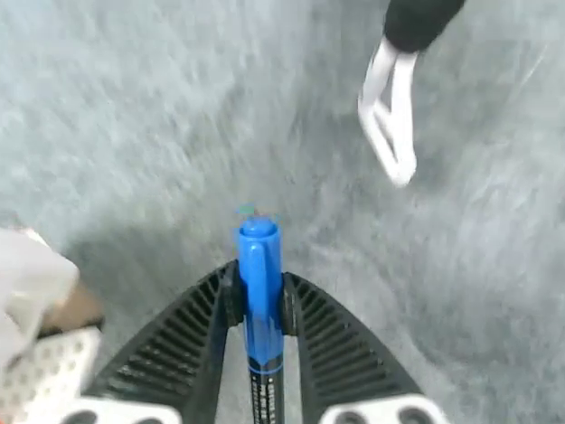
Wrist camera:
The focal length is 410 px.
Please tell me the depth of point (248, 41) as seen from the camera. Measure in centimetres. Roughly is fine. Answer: 25 cm
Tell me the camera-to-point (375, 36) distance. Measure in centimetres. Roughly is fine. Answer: 24 cm
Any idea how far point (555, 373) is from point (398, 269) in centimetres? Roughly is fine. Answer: 9 cm
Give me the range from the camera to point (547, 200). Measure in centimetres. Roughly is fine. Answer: 22 cm
